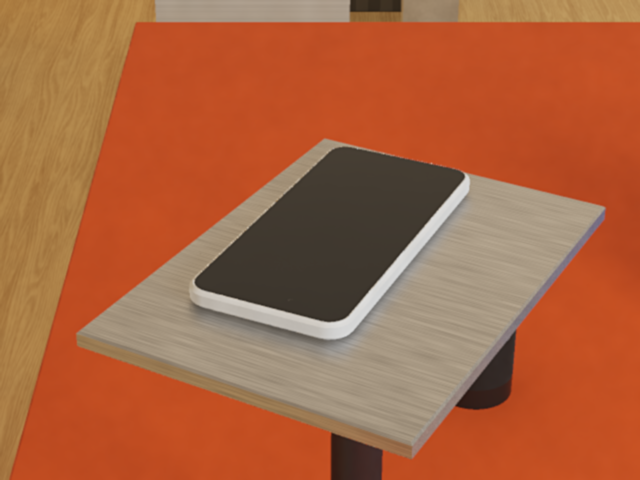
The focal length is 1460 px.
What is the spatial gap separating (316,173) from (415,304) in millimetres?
111

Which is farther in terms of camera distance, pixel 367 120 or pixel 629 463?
pixel 367 120

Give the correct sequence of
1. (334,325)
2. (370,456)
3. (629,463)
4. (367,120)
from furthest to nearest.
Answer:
(367,120) > (629,463) > (370,456) > (334,325)

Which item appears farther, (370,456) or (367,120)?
(367,120)

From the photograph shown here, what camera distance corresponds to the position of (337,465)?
68.1 centimetres

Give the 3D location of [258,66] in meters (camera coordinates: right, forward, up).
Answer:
(-0.060, 1.424, 0.169)

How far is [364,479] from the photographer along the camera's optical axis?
680 millimetres

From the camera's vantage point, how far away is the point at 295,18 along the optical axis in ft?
7.05

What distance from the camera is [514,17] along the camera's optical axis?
3334 millimetres

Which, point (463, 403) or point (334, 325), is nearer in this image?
point (334, 325)

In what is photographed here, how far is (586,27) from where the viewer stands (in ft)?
4.97

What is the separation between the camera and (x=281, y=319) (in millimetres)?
587

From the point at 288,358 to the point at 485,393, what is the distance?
0.38 m

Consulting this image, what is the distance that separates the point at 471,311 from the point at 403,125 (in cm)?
71.7

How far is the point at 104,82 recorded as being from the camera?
3.01 meters

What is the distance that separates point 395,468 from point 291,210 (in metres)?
0.28

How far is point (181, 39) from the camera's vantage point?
4.868ft

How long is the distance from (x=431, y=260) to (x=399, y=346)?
7.0 centimetres

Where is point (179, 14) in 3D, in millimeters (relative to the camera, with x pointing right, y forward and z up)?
(-206, 2146, 331)

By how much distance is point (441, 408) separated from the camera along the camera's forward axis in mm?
546

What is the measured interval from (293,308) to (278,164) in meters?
0.66

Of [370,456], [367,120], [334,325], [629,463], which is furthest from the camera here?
[367,120]

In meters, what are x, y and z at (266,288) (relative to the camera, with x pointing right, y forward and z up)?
(-0.022, 0.603, -0.020)
